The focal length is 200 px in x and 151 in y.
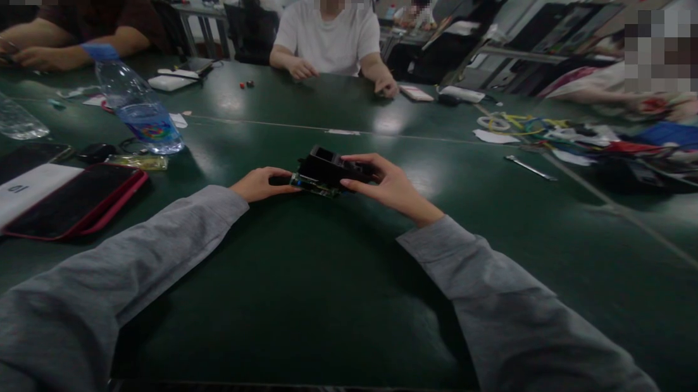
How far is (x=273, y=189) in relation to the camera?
0.974ft

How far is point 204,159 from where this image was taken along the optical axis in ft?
11.604

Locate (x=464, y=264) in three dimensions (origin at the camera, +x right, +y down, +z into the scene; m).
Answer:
(0.125, 0.103, 0.252)

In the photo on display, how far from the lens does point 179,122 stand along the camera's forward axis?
425 millimetres

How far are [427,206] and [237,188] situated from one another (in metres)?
0.261

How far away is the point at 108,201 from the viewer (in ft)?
0.706

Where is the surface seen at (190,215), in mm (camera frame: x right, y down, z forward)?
(-197, 32, 207)

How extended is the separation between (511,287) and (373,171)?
0.737 ft

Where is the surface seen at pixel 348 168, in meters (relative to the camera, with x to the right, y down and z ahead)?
(-0.004, -0.051, 0.285)

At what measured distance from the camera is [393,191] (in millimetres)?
277

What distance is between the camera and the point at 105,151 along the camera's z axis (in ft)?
0.943

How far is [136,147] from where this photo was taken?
344mm

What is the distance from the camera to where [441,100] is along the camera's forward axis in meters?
0.898

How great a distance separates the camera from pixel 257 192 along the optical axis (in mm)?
274

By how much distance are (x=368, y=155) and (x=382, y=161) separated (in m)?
0.021
